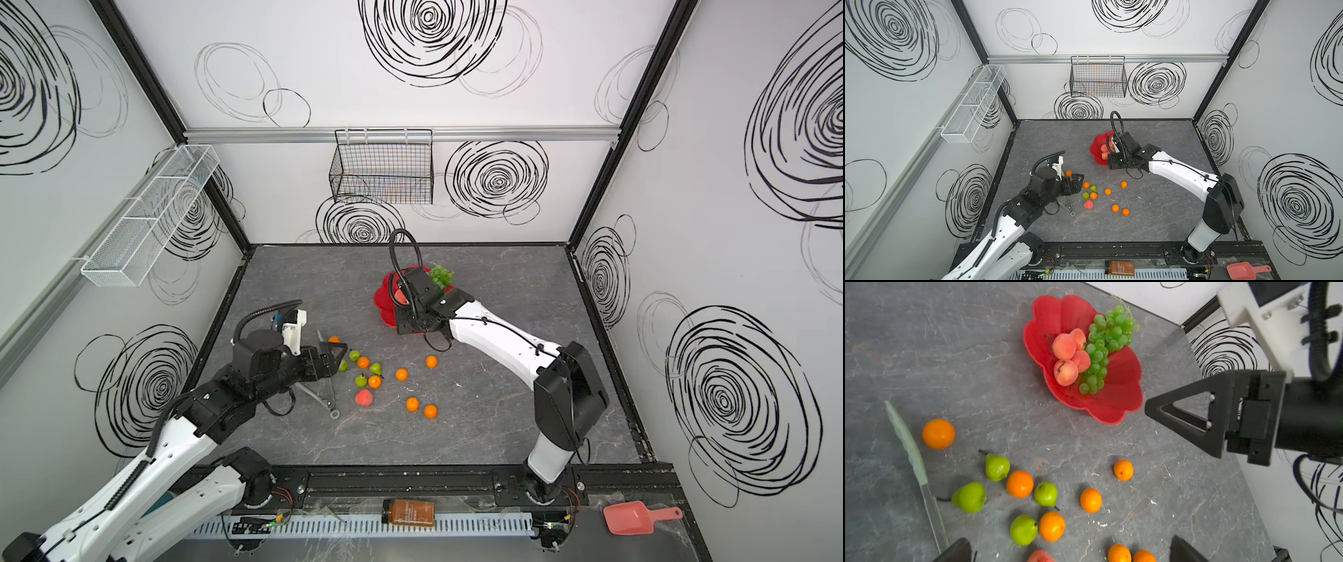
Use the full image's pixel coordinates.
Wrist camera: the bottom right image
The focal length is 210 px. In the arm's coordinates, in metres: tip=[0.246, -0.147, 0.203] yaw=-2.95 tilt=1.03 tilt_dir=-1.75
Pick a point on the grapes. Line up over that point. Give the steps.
Grapes: at (1105, 340)
Going straight down, the gripper lands at: (984, 540)
Gap right in the picture ~ 0.170 m
Gap up in the picture ~ 0.336 m
Picture right, in the arm's axes = (cos(yaw), sin(yaw)) = (cos(-2.95), sin(-2.95)) = (-0.982, -0.190)
Picture up, in the arm's axes = (-sin(yaw), cos(yaw)) = (0.190, -0.982)
Move = gap right * picture right + gap up * picture up = 0.170 * (-0.982, -0.190) + 0.336 * (0.190, -0.982) = (-0.103, -0.362) m
Target = tip + move = (0.246, -0.147) + (-0.103, -0.362) = (0.143, -0.509) m
Length of the move = sqrt((-0.103)**2 + (-0.362)**2) = 0.376 m
Lined up before the move (within 0.02 m)? 0.376 >= 0.02, so no
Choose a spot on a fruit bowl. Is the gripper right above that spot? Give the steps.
Fruit bowl: at (1117, 403)
Going straight down, the gripper lands at: (984, 540)
Gap right in the picture ~ 0.204 m
Gap up in the picture ~ 0.219 m
Picture right, in the arm's axes = (cos(yaw), sin(yaw)) = (cos(-2.95), sin(-2.95)) = (-0.982, -0.190)
Picture up, in the arm's axes = (-sin(yaw), cos(yaw)) = (0.190, -0.982)
Move = gap right * picture right + gap up * picture up = 0.204 * (-0.982, -0.190) + 0.219 * (0.190, -0.982) = (-0.159, -0.254) m
Target = tip + move = (0.246, -0.147) + (-0.159, -0.254) = (0.087, -0.401) m
Length of the move = sqrt((-0.159)**2 + (-0.254)**2) = 0.300 m
Lined up (within 0.02 m)? 0.300 >= 0.02, so no
